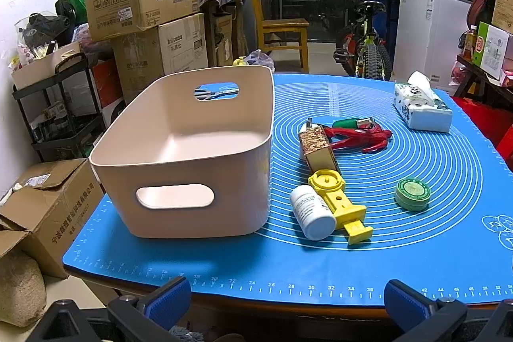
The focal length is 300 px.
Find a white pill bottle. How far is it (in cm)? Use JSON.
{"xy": [313, 211], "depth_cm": 31.4}
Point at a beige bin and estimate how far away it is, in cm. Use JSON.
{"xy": [193, 161], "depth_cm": 24.3}
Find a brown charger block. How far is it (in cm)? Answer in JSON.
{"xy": [318, 147], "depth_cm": 37.6}
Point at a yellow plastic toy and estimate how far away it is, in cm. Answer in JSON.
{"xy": [338, 205], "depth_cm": 34.6}
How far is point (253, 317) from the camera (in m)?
0.290
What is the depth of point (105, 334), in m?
0.079
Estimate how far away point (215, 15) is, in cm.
140.1
